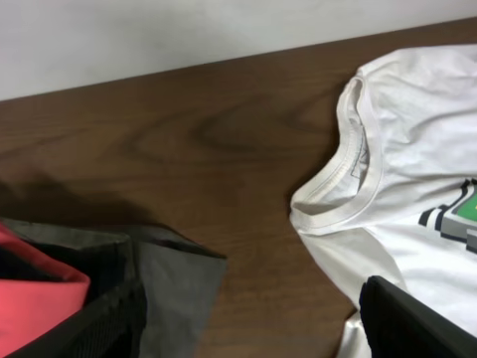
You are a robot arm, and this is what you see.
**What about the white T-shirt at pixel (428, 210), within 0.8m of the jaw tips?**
yep

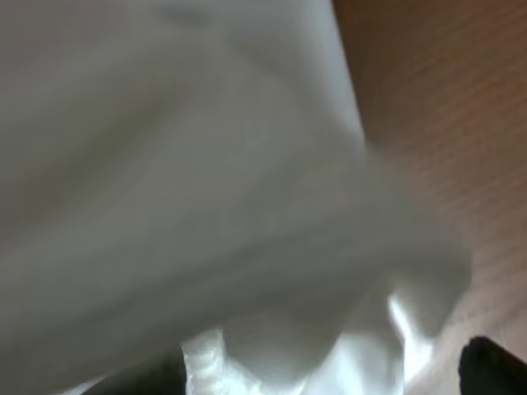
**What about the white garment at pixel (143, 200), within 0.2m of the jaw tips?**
yep

